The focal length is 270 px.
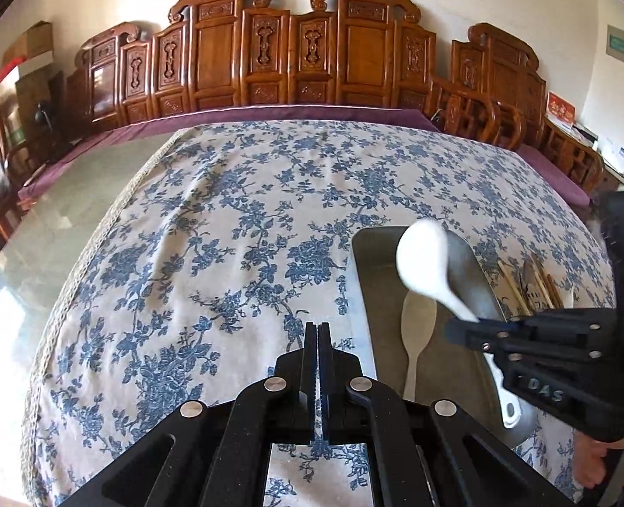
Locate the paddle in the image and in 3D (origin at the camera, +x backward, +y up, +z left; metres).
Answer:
[415,329], at (-0.224, -0.068, -0.094)

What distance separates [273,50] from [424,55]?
71.8 centimetres

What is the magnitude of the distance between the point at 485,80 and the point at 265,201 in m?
1.44

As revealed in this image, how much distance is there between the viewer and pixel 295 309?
242 mm

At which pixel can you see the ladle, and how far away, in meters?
(427, 263), 0.173 meters

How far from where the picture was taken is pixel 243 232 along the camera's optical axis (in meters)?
0.31

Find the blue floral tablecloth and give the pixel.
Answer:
(213, 238)

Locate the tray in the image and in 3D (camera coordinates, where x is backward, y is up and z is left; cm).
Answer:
[370, 247], at (-25.2, 0.6, -5.5)

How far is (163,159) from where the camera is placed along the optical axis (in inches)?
17.93

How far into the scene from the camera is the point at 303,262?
282 mm

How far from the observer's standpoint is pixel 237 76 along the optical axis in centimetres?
103.0

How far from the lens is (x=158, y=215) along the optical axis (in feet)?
1.10

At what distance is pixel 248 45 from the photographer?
950mm

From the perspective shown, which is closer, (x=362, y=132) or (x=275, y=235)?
(x=275, y=235)

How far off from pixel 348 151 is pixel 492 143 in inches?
23.64

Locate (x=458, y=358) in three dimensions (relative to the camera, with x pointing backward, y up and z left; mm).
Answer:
(-205, -94, -133)

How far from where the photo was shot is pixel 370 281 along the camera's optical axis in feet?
0.86

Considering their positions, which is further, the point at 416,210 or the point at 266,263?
the point at 416,210

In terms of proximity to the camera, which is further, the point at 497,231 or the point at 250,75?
the point at 250,75

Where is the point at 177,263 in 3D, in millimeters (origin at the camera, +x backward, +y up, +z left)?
(-275, -10, 151)

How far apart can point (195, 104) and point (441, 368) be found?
1.40 metres
